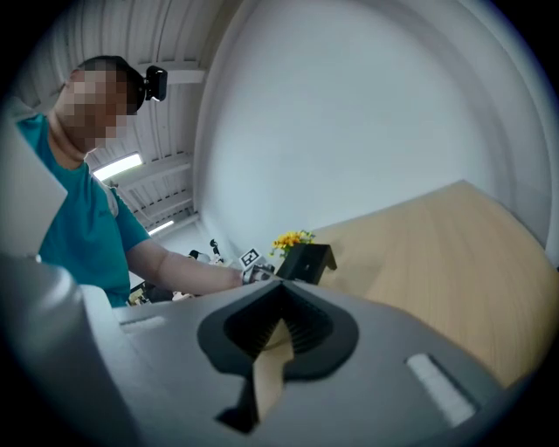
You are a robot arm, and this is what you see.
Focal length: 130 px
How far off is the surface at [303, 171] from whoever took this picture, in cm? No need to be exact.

79

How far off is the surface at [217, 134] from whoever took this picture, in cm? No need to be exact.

125

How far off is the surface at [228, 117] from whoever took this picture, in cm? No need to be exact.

100

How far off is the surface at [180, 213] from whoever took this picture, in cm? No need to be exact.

415

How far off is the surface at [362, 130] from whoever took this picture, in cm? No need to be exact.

47

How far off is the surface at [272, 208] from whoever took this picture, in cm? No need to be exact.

117

